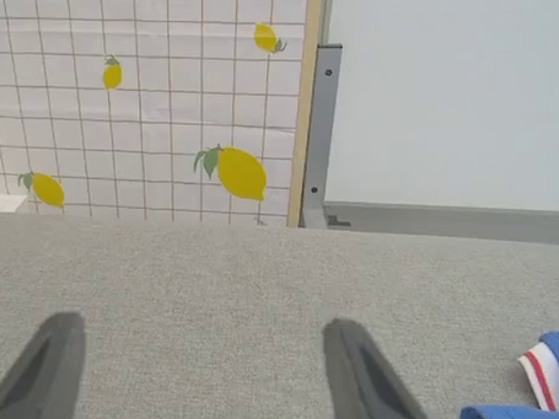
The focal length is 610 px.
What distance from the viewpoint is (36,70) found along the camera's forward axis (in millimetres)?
810

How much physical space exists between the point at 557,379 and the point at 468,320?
0.07 metres

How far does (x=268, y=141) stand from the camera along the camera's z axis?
2.800 ft

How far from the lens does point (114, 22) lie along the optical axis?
78.5 cm

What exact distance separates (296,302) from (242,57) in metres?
0.51

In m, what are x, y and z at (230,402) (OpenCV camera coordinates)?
(-0.023, 0.095, 0.288)

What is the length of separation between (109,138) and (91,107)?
50mm

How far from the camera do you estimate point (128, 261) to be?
39.1 centimetres

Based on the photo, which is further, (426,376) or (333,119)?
(333,119)

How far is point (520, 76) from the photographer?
997mm

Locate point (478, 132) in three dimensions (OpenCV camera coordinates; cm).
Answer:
(31.0, -11.8, 103.3)

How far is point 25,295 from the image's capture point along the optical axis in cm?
34.5

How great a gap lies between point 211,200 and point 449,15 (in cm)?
43.7

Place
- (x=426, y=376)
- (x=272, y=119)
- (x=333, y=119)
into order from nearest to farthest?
(x=426, y=376) < (x=272, y=119) < (x=333, y=119)

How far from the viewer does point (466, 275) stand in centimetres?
42.2

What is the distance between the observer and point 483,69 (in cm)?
99.1

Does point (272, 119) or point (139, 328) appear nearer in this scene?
point (139, 328)

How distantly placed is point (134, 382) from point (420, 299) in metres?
0.19

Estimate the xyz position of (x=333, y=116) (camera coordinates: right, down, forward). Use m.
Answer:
(0.082, -0.142, 0.989)

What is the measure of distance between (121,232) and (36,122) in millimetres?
499

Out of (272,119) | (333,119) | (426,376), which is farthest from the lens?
(333,119)

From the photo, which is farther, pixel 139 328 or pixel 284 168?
pixel 284 168

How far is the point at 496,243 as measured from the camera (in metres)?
0.47
